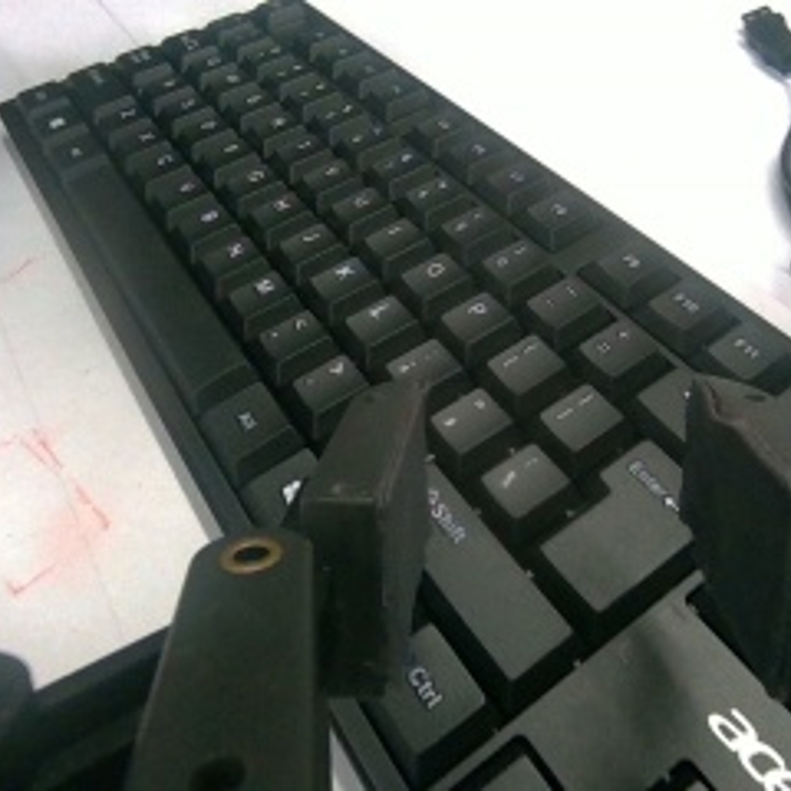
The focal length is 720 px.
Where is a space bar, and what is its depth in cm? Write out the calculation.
Location: (199, 354)
Edge pixels: (128, 299), (178, 268)
Apparent size = sqrt((178 - 128)^2 + (299 - 268)^2) = 59 px
Actual size: about 1.5 cm
Distance = focal length * actual size / apparent size = 720 * 1.5 / 59 = 18.3 cm
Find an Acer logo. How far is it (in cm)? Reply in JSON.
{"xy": [759, 756], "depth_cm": 11.4}
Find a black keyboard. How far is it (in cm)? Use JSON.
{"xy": [331, 245], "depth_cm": 19.3}
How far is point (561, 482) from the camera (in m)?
0.14
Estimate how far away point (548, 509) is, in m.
0.14
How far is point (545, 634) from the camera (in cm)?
12.5
